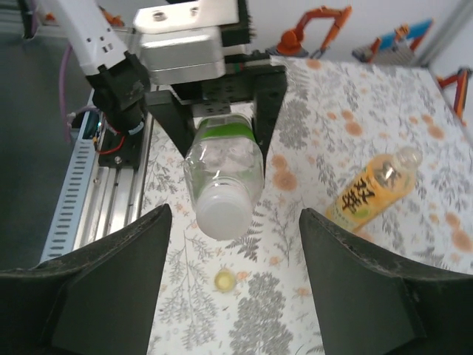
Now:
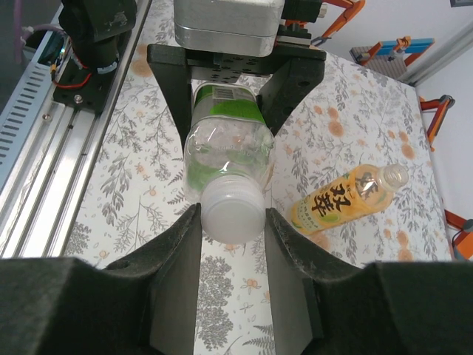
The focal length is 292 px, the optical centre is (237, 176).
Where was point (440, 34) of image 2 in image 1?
[437, 12]
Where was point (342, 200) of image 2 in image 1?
[366, 192]
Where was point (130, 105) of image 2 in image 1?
[160, 154]
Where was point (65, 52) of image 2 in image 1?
[101, 124]
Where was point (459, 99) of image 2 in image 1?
out of view
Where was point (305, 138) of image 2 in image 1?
[325, 145]
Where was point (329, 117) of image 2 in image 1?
[344, 120]
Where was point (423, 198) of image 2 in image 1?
[465, 175]
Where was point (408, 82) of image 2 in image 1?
[420, 65]
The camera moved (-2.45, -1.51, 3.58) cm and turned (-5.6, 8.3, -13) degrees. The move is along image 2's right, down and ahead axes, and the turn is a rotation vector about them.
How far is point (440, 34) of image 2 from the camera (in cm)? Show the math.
Match in image 1: (437, 12)
Lens distortion: small
With the camera's turn undone = (437, 12) rotated by (5.6, -8.3, 13) degrees = (421, 34)
Parallax in x = 421 - 440 = -19 px
Pixels from centre = 421 - 237 = 184 px
Depth = (focal length * move right - pixels from centre * move ahead) / parallax = (292 * (-2.45) - 184 * 3.58) / (-19) = (-715.4 - 658.72) / (-19) = -1374.12 / (-19) = 72.3 cm
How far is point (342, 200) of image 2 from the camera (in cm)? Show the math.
Match in image 1: (366, 192)
Lens distortion: small
With the camera's turn undone = (366, 192) rotated by (5.6, -8.3, 13) degrees = (315, 186)
Parallax in x = 315 - 342 = -27 px
Pixels from centre = 315 - 237 = 78 px
Depth = (focal length * move right - pixels from centre * move ahead) / parallax = (292 * (-2.45) - 78 * 3.58) / (-27) = (-715.4 - 279.24) / (-27) = -994.64 / (-27) = 36.8 cm
